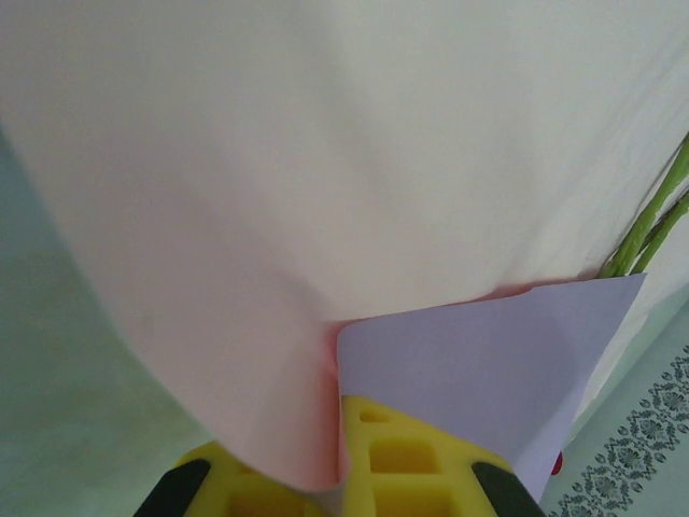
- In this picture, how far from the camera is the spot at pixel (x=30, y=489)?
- around 7.2 cm
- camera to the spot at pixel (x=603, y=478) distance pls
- around 66.5 cm
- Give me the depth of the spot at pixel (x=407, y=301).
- around 11.8 cm
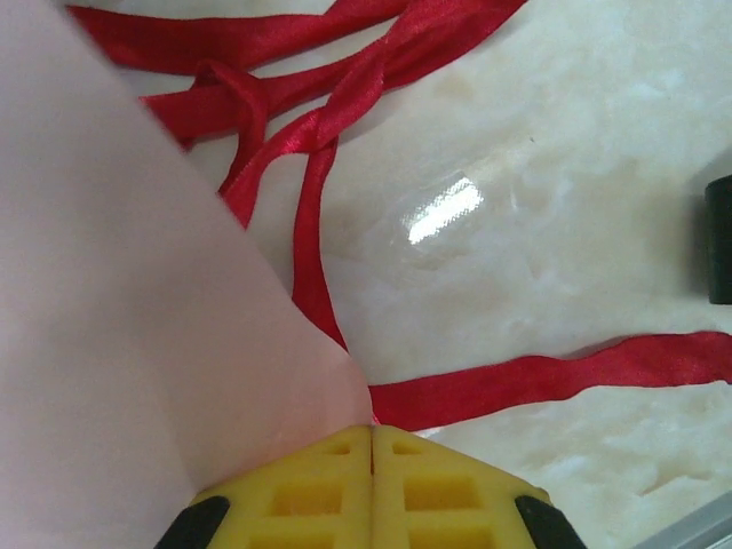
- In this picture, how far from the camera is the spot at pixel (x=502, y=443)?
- around 17.3 cm
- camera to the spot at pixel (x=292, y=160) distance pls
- around 16.8 cm
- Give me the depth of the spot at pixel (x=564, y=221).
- around 16.8 cm
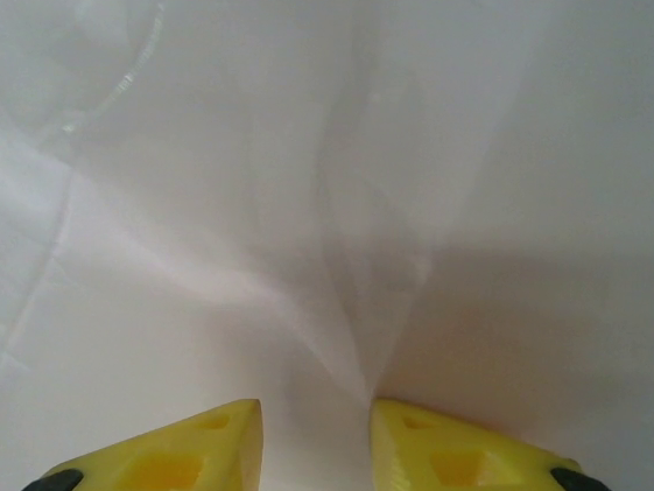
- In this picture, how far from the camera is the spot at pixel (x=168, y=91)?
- around 8.1 cm
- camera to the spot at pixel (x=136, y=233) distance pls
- around 9.6 cm
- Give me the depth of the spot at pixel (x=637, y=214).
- around 6.7 cm
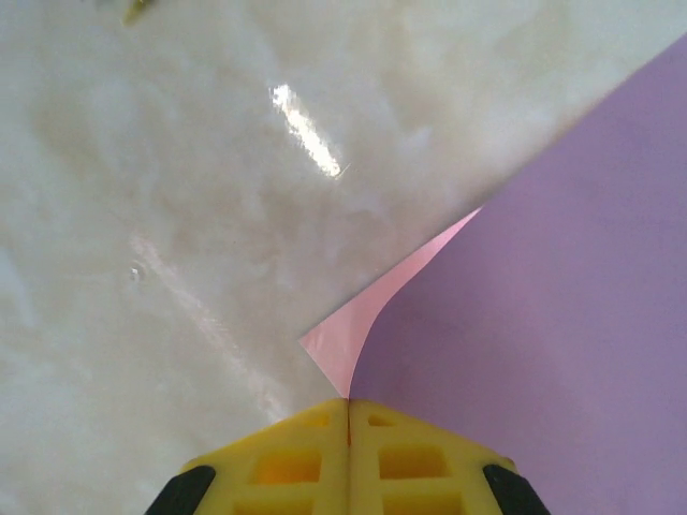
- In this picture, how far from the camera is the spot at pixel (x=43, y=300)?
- around 12.7 cm
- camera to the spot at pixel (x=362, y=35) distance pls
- around 11.4 cm
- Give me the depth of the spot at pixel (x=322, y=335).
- around 12.7 cm
